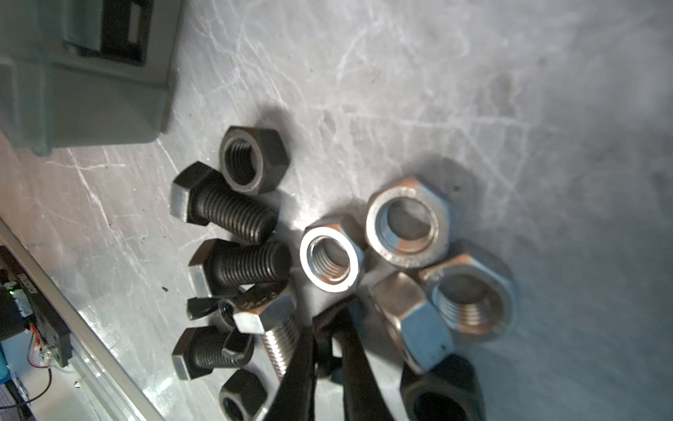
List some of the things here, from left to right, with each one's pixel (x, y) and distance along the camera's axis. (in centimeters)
- black hex bolt: [199, 351], 12.6 cm
- black hex bolt: [200, 194], 9.6 cm
- black hex bolt: [218, 267], 10.0 cm
- black hex nut: [242, 396], 12.5 cm
- black hex nut: [253, 161], 10.3 cm
- silver hex nut: [329, 274], 8.8 cm
- silver hex nut: [400, 251], 7.3 cm
- silver hex nut: [422, 337], 6.1 cm
- black hex nut: [451, 390], 7.1 cm
- silver hex nut: [473, 290], 7.3 cm

